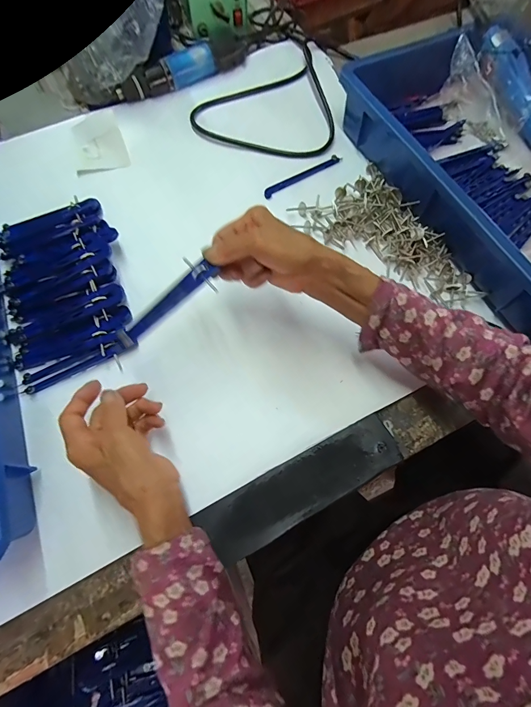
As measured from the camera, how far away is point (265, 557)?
1.607 feet

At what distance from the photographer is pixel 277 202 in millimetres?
457

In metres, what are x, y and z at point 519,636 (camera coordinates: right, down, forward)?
(0.140, 0.156, 0.188)

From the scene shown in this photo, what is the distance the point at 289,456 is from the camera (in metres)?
0.329

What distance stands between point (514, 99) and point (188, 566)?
688 mm

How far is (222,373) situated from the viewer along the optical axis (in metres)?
0.371

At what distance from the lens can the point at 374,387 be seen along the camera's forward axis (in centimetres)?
36.7

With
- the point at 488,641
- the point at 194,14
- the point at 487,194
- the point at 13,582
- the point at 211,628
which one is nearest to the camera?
the point at 488,641

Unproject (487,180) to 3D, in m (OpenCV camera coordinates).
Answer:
(0.300, -0.234, 0.463)

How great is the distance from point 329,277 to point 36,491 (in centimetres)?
33.7

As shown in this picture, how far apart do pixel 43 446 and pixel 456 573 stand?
0.378m

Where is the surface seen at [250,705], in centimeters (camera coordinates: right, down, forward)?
(-1.0, 23.4, 22.7)

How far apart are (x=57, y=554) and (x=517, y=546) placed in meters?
0.362

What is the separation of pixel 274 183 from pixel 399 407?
13.13 inches

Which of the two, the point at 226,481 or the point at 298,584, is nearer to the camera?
the point at 226,481

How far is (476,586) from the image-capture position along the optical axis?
239 mm

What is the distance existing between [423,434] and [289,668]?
348mm

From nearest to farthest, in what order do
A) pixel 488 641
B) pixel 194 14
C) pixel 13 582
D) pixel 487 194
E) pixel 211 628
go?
1. pixel 488 641
2. pixel 211 628
3. pixel 13 582
4. pixel 487 194
5. pixel 194 14

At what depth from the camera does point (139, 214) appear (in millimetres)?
453

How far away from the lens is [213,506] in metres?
0.307

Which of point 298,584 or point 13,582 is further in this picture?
point 298,584

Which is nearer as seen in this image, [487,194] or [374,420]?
[374,420]

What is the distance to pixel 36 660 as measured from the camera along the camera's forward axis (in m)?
0.279
